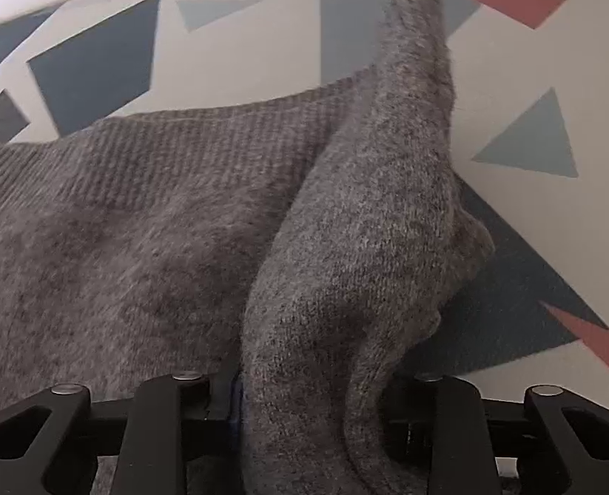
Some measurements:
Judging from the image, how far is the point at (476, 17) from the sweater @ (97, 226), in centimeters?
25.3

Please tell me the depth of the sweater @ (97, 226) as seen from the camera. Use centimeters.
19.3

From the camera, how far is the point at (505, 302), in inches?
7.7

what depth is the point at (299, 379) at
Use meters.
0.102

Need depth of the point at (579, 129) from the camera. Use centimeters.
24.3

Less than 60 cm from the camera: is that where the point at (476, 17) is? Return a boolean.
True

